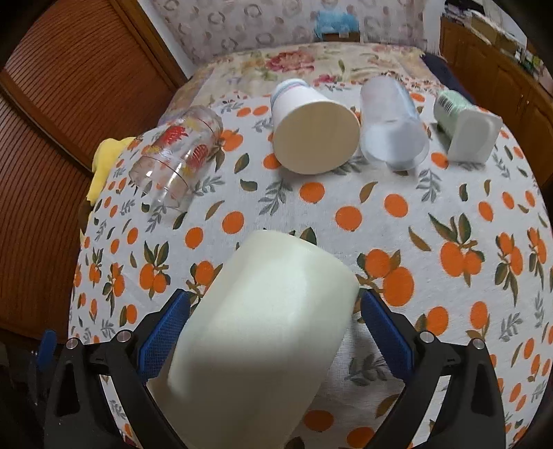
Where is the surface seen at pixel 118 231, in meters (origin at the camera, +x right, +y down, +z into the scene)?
(-0.211, -0.001, 0.230)

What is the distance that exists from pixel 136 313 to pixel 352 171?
25.2cm

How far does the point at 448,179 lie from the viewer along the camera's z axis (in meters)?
0.143

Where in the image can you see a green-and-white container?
(464,131)

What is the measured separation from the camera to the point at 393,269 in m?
0.133

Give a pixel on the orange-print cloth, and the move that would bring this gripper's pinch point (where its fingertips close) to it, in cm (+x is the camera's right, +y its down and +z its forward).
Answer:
[397,214], offset (9.4, -5.1, 1.8)

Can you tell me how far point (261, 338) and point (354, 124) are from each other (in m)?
0.151

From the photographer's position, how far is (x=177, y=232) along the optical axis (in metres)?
0.197

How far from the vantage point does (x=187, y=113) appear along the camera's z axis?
0.623 feet

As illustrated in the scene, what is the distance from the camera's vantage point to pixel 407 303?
0.398 feet

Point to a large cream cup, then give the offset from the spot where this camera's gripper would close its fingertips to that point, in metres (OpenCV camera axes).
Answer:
(270, 327), offset (-0.003, 0.002, -0.049)

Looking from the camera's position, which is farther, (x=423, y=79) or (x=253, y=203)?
(x=423, y=79)

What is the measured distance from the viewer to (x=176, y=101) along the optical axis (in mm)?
784

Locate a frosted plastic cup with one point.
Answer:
[391,127]

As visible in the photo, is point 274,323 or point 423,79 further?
point 423,79

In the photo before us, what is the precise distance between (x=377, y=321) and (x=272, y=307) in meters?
0.052

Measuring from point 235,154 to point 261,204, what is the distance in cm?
7.6

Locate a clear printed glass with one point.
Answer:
[176,155]

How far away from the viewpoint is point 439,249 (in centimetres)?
12.7

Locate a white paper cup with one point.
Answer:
(310, 131)

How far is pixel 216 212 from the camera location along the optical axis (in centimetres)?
19.2

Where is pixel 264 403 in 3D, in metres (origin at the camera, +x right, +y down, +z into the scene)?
(-0.005, 0.075, 0.072)

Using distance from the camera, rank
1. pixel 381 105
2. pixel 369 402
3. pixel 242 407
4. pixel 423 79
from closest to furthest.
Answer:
pixel 242 407
pixel 369 402
pixel 381 105
pixel 423 79
